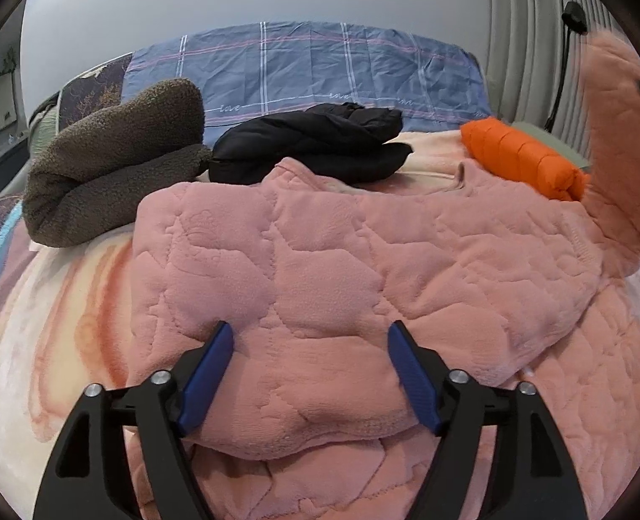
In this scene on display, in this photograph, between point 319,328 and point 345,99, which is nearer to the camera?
point 319,328

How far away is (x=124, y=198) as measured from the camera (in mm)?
211

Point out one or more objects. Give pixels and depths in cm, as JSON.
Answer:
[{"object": "pink garment", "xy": [357, 254], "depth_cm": 13.5}]

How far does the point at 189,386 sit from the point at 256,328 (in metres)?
0.044

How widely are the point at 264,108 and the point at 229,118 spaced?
114 mm

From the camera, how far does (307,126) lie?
0.754 feet

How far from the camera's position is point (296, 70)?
2.326ft

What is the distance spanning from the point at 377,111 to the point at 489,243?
0.204 m

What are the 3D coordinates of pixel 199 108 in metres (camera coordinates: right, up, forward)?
(-0.139, 0.177, 0.241)

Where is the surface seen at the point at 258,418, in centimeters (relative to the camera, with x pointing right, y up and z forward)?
(-2.1, -5.6, 7.7)

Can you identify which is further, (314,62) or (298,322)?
(314,62)

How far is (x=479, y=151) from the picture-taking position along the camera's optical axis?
43.7 centimetres

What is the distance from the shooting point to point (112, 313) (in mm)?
135

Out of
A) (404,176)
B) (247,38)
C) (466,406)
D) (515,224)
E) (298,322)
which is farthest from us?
(247,38)

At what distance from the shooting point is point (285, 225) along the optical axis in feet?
0.467

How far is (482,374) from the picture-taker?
0.091 m

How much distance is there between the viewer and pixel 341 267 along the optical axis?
0.414ft

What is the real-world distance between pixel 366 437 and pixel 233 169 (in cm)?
23.0
